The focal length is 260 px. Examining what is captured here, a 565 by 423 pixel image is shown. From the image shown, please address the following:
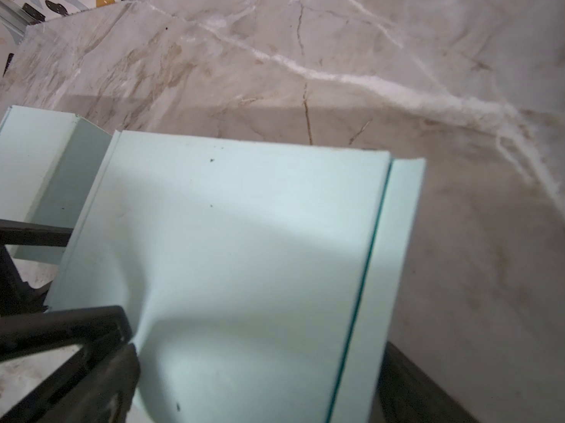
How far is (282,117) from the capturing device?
0.153 meters

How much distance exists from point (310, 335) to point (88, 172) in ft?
0.652

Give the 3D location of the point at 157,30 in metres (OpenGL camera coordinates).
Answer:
(-0.122, 0.165, -0.237)

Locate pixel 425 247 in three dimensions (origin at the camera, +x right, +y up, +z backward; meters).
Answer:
(0.055, -0.013, -0.109)

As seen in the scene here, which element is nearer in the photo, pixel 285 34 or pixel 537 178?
pixel 537 178

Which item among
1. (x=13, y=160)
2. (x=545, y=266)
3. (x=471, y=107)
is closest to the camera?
(x=545, y=266)

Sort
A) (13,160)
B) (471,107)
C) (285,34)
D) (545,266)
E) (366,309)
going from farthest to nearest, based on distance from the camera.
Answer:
(13,160)
(285,34)
(471,107)
(545,266)
(366,309)

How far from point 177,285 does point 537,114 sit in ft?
0.490

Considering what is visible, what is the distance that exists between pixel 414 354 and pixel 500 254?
0.148 feet

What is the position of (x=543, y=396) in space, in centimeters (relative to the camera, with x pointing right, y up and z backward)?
(7.8, -5.2, -8.7)

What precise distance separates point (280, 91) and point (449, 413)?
15.3 cm

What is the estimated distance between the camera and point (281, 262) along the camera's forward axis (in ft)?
0.273

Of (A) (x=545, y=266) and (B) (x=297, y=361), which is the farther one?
(A) (x=545, y=266)

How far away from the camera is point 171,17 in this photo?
23.3 centimetres

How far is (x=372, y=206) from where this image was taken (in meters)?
0.078

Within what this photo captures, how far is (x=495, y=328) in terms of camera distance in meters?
0.095

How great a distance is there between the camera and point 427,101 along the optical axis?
0.124 meters

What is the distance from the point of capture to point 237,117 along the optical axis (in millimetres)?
166

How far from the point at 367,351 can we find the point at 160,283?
3.01 inches

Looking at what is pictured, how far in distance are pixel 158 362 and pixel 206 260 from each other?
0.038 meters

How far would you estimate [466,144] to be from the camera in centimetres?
11.4

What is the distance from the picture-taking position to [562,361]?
3.46 inches

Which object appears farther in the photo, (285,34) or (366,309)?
(285,34)
